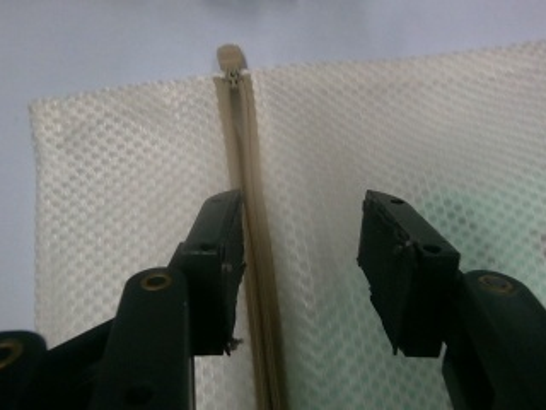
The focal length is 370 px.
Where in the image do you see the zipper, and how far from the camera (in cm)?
(251, 171), 14.9 cm

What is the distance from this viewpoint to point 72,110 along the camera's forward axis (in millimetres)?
150

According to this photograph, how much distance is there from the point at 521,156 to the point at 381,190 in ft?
0.20

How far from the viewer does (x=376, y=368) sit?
132 mm

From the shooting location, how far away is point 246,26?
6.60 inches

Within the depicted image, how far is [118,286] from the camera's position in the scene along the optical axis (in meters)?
0.14

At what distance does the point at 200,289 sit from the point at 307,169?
8.7 centimetres

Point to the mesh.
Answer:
(116,171)

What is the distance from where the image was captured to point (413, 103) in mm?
161

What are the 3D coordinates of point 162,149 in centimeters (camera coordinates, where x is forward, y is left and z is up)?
(14.8, 4.4, 2.2)

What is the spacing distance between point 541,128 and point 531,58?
0.04 m

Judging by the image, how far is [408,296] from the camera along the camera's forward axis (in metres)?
0.07

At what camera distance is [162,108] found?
152 millimetres

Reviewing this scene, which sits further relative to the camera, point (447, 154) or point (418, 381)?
point (447, 154)

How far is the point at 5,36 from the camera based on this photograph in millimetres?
158

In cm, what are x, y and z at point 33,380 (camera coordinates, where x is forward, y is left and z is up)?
(5.1, 3.4, -2.5)

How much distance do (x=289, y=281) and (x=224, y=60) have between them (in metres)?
0.10

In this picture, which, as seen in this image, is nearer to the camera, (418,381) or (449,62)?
(418,381)

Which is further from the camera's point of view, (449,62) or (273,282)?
(449,62)
